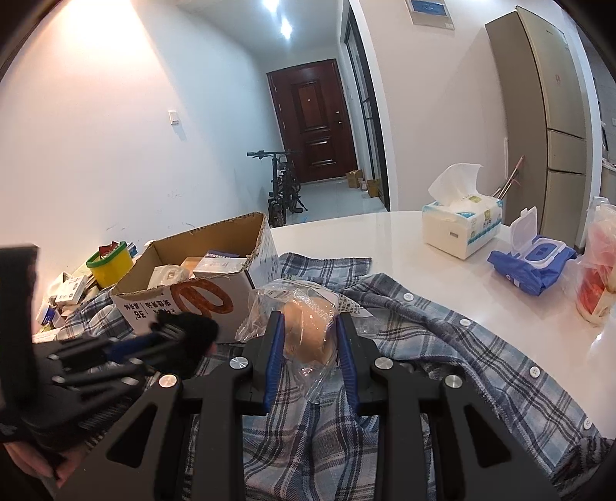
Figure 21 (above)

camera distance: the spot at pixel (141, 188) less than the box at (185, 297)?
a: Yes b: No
b
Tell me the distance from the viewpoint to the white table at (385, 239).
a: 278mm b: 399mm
b
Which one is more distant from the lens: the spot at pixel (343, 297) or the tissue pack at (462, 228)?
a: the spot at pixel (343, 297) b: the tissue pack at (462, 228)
b
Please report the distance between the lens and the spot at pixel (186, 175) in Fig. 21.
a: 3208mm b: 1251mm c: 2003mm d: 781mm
b
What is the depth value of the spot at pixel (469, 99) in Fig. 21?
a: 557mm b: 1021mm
b
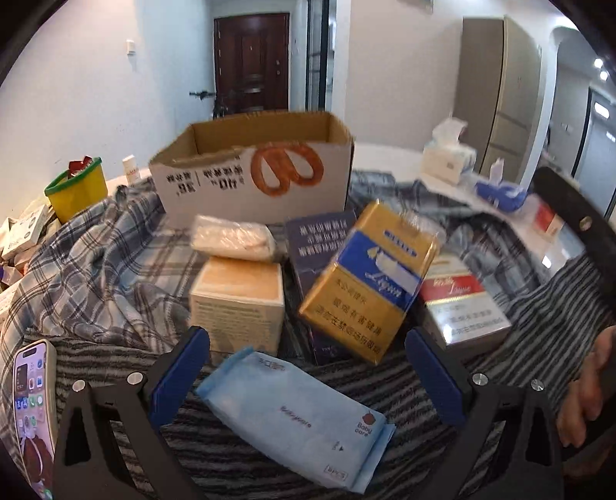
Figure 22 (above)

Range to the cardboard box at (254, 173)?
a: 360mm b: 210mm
b
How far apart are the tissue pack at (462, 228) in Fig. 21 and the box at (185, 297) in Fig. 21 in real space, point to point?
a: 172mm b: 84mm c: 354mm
c
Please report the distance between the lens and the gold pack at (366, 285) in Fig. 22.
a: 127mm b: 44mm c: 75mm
a
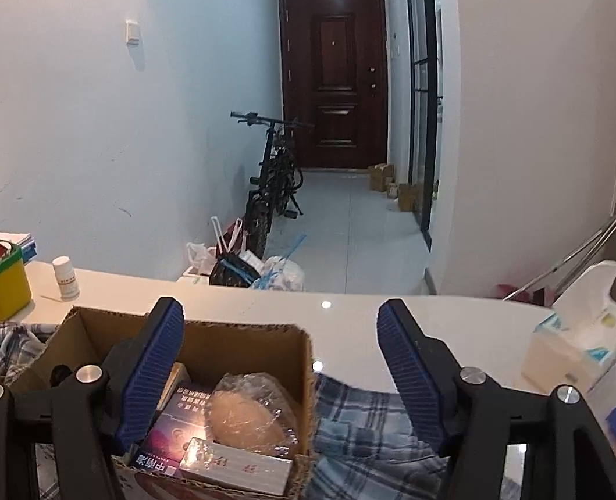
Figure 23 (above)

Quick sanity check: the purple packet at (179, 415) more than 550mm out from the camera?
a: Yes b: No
b
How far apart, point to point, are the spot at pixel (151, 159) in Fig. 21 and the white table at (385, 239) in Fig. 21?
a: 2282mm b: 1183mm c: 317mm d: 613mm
b
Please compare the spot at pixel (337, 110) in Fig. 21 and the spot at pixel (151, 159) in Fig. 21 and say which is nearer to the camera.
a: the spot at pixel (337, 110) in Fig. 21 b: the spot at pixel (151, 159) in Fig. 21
b
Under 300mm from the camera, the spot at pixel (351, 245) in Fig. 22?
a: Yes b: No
a
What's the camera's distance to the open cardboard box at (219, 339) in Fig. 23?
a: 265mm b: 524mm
a
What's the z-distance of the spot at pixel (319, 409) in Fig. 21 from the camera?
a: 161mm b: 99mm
a
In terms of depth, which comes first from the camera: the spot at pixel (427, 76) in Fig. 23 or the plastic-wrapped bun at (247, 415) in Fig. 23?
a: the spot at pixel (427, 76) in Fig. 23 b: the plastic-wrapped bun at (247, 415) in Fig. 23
b
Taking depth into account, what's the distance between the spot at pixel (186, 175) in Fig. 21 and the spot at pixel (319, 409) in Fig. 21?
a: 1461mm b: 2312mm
a
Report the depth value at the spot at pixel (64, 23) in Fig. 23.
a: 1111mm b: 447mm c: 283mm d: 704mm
d
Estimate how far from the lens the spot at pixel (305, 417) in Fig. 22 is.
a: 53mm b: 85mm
b
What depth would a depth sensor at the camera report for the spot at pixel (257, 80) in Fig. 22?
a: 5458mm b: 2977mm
b
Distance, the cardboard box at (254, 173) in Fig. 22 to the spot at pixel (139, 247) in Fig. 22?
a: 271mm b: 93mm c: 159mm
c
